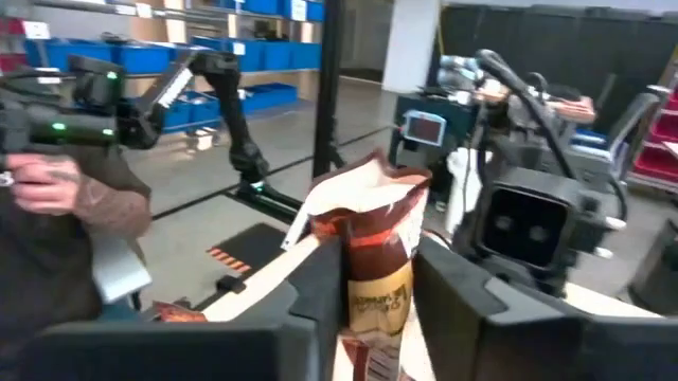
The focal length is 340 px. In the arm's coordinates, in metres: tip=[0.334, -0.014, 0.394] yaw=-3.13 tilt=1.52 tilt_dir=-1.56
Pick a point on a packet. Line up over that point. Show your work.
Packet: at (370, 249)
Spot straight below the gripper: (373, 251)
Gap right in the image ≈ -0.004 m
Gap up in the image ≈ -0.015 m
Image right, in the arm's axes = (cos(yaw), sin(yaw)) = (cos(-3.13), sin(-3.13)) = (-1.000, -0.012)
Image up, in the arm's axes = (-sin(yaw), cos(yaw)) = (0.012, -1.000)
Move = gap right × image right + gap up × image up = -0.004 × (-1.000, -0.012) + (-0.015) × (0.012, -1.000) = (0.004, 0.015) m
Goal = tip + move = (0.334, -0.014) + (0.004, 0.015) = (0.338, 0.001) m
Length of the move = √(0.004² + 0.015²) = 0.016 m
Lined up already (within 0.02 m)? 0.016 < 0.02, so yes
